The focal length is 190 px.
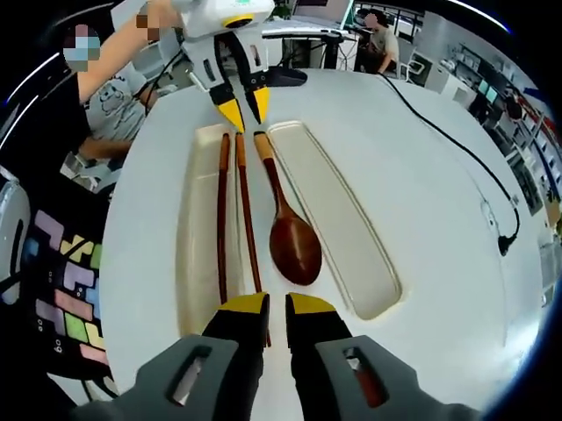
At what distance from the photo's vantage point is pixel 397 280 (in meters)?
0.132

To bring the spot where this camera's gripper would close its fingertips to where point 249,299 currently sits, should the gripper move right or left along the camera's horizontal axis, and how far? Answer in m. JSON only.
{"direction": "left", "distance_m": 0.027}

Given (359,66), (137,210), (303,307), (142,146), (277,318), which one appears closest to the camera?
(303,307)

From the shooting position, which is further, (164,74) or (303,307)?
(164,74)

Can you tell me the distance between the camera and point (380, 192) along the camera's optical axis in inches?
6.99

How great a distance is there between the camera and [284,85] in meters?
0.293

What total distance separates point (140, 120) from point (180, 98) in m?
0.429

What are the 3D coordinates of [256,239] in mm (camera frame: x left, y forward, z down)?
(18, 156, 25)

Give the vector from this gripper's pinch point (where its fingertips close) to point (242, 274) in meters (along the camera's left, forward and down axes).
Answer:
(0.040, 0.014, -0.003)

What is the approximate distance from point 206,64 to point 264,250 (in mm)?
190

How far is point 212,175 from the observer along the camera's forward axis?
0.190 meters

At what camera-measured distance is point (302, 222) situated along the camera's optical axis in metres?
0.149

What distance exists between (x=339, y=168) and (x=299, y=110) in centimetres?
12.3

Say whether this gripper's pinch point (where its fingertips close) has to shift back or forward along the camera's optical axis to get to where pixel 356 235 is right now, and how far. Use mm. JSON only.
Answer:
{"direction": "forward", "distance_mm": 27}

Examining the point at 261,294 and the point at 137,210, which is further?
the point at 137,210

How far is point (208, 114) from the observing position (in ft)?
0.833

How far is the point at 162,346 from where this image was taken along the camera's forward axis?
0.348 ft

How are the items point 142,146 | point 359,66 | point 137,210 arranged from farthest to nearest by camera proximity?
point 359,66
point 142,146
point 137,210

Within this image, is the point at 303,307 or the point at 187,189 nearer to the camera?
the point at 303,307

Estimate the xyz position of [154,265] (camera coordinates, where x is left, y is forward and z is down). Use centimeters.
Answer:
(11.8, 14.3, 5.3)

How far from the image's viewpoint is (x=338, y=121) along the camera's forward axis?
237mm

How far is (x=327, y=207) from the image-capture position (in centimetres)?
16.9

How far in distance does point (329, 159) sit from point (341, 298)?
145 mm

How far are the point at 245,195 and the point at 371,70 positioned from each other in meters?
2.047

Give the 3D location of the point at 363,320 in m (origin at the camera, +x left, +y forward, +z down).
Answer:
(-0.068, 0.119, 0.089)

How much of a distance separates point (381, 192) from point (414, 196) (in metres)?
0.048

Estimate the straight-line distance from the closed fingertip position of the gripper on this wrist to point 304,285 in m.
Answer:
0.008
